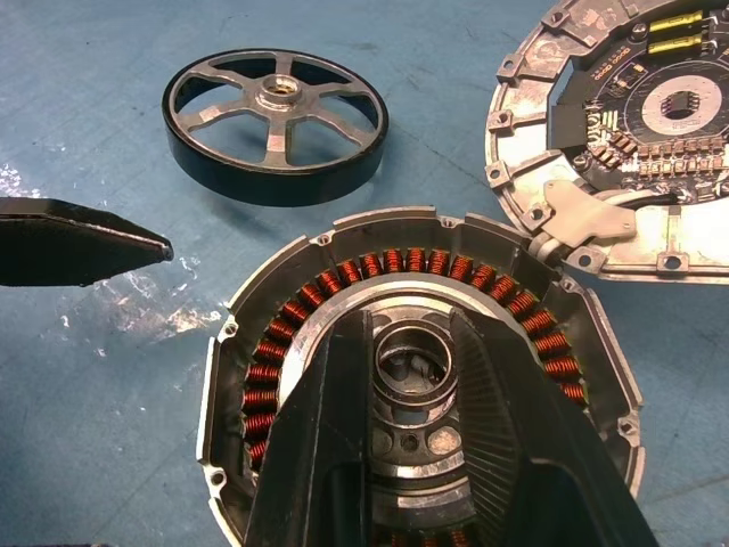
Give the depth of the spot at pixel (195,298) relative to the camera. Use cm. 15.9 cm
how far the spot at pixel (287,37) from the spot at pixel (195,298)
Use cm. 16.8 cm
nearer the camera? the spot at pixel (164,196) or the spot at pixel (191,341) the spot at pixel (191,341)
Could you work out the distance between the spot at pixel (164,196) and the spot at pixel (39,348)? Use cm. 7.4 cm
Is the spot at pixel (287,37) or the spot at pixel (327,198) the nearer one? the spot at pixel (327,198)
